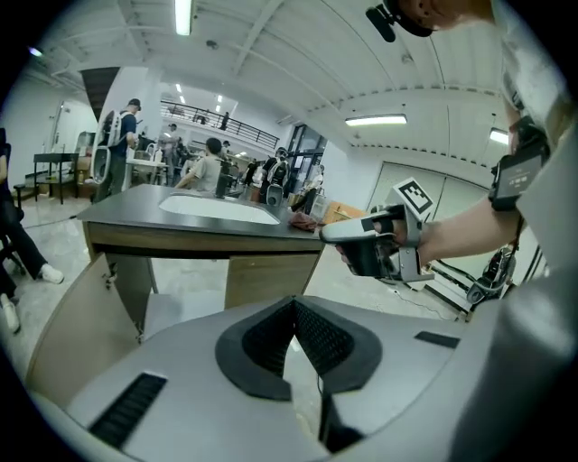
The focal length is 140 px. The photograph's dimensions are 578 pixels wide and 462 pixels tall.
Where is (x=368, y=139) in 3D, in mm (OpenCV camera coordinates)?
(2134, -2474, 3112)

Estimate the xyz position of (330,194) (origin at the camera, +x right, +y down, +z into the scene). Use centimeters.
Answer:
(134.4, -116.9, 455.1)

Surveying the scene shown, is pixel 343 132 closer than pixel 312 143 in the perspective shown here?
Yes

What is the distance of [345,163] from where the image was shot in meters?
4.198

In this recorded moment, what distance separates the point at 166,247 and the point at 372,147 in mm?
4945

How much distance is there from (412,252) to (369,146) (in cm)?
476.9

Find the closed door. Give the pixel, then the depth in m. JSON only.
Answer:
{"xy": [266, 280], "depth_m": 0.476}

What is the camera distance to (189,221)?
11.48 inches

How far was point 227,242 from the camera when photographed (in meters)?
0.336

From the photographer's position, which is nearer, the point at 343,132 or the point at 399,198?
the point at 399,198

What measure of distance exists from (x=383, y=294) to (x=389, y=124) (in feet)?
10.793

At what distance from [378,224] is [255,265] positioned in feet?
1.211

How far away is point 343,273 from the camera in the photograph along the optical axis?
196.0 cm

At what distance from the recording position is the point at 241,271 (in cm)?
40.2

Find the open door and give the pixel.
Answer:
(72,316)

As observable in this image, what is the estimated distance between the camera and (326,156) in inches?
187.28

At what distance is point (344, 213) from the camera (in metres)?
3.639

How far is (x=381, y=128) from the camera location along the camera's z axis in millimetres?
2387

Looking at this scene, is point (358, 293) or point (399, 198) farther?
point (358, 293)
